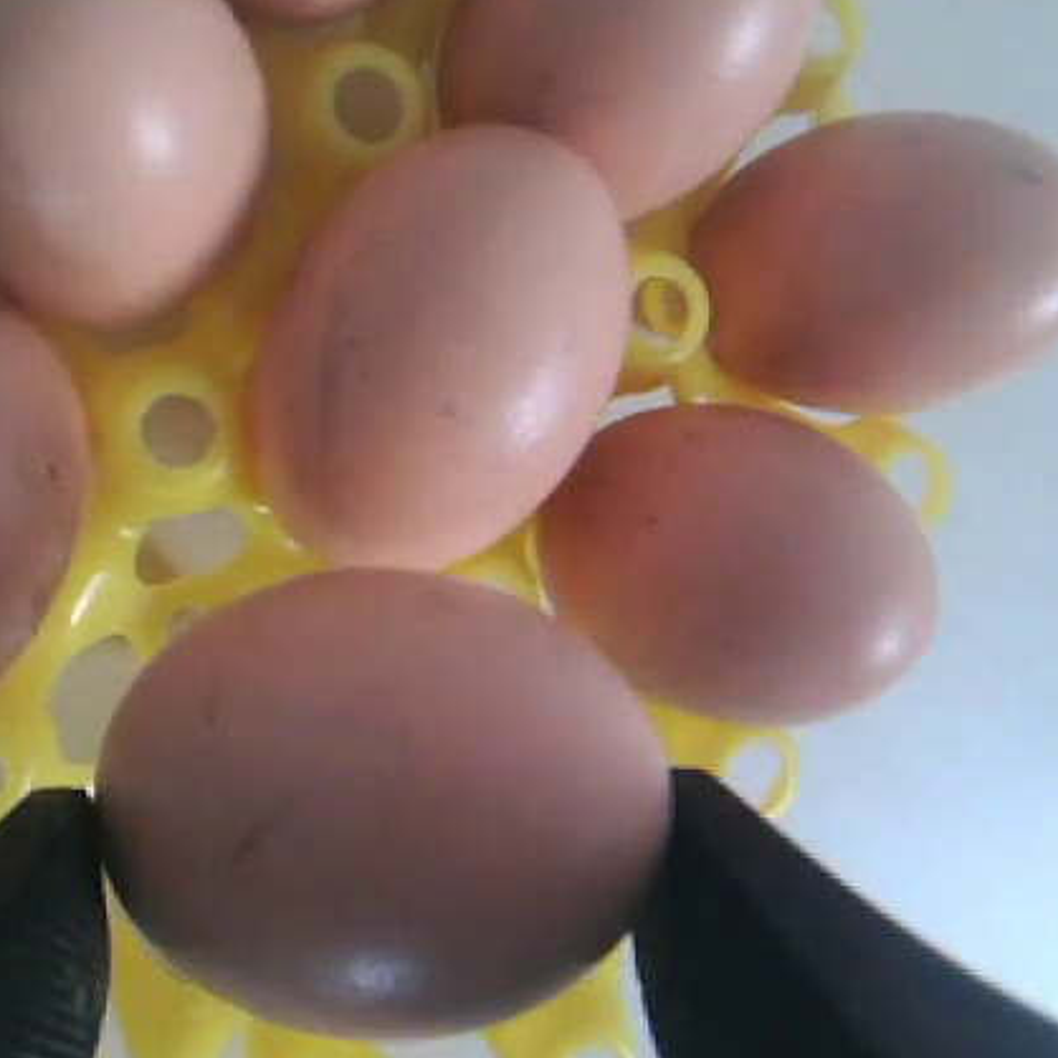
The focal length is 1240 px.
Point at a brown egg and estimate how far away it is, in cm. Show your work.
Pixel: (385, 790)
Edges: (99, 803), (669, 803)
Size in pixels = 669 - 99 = 570 px
Actual size ≈ 5.0 cm
Distance = focal length * actual size / size in pixels = 1240 * 5.0 / 570 = 10.9 cm
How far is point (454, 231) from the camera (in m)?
0.137
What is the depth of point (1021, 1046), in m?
0.072
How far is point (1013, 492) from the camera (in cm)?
24.2
